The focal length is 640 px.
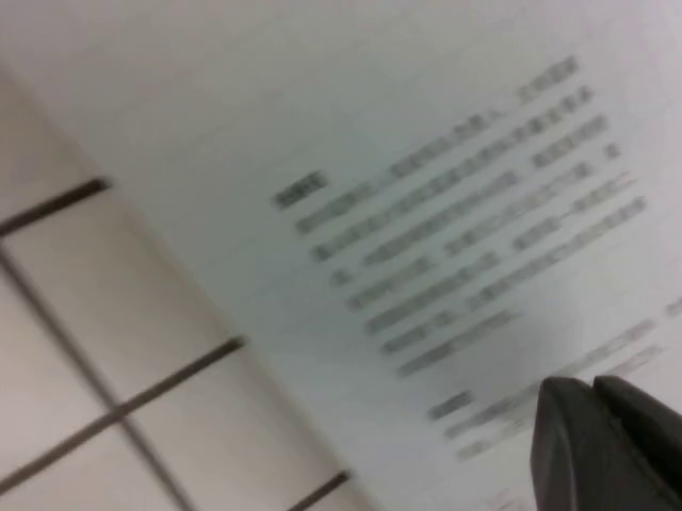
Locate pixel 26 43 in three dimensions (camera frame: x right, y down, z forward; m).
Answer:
(-0.071, -0.050, 0.147)

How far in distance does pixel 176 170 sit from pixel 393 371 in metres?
0.078

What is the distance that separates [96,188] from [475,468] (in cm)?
12.8

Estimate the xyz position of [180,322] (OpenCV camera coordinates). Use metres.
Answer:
(-0.041, 0.015, 0.170)

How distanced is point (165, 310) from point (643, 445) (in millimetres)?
118

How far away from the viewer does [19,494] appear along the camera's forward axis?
157 millimetres

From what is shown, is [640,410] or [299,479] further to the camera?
[299,479]

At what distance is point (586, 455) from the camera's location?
0.085m

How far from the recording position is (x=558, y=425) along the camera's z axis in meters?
0.099

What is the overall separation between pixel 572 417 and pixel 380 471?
0.095 meters

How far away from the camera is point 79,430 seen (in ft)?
0.531

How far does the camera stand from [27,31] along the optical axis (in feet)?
0.482

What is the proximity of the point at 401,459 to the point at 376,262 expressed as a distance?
0.187ft

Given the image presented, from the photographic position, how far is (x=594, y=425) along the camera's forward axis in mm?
92

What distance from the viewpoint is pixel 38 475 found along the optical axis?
0.159m

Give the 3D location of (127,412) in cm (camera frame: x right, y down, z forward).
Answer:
(-5.4, 3.8, 16.6)

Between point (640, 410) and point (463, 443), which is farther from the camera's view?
point (463, 443)

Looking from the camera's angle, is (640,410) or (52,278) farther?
(52,278)

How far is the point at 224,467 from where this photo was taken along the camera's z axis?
17.6 cm

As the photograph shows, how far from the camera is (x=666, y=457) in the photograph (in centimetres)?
8.8

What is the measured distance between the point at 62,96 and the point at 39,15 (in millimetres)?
18
